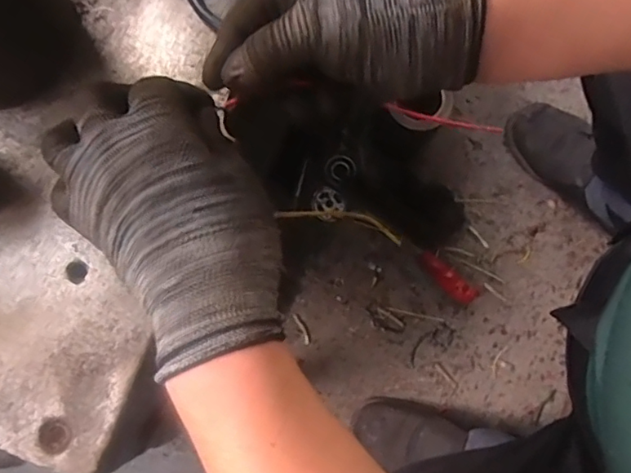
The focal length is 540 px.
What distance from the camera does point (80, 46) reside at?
385 millimetres

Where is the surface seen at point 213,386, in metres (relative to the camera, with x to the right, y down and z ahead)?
(-0.045, 0.067, 0.242)

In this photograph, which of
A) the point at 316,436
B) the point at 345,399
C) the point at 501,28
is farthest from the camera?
the point at 345,399

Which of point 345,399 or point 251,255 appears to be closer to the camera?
point 251,255

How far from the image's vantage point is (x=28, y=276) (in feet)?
1.163

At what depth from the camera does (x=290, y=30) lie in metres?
0.280

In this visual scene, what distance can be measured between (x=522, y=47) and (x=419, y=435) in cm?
54.4

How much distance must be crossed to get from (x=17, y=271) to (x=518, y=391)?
0.654 meters

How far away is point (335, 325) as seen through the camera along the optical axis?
2.570ft

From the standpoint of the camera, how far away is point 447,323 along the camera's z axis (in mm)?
781

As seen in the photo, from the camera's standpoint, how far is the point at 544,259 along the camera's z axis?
799 millimetres

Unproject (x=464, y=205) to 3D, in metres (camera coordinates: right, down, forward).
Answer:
(0.222, -0.046, 0.809)

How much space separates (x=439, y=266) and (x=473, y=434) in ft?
0.742

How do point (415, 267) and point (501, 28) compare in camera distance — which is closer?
point (501, 28)

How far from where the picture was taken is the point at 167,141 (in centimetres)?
25.2

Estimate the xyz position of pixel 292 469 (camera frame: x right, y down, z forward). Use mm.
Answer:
(-10, 99, 232)

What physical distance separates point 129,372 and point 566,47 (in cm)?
32.4

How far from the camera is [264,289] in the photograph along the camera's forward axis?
10.24 inches

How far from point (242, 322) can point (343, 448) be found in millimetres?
75

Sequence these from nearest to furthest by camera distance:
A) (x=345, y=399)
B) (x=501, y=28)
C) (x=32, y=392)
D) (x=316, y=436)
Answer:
(x=316, y=436) < (x=501, y=28) < (x=32, y=392) < (x=345, y=399)

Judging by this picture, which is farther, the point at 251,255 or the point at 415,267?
the point at 415,267

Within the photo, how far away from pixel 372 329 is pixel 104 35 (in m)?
0.533

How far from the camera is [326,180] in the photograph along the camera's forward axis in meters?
0.814
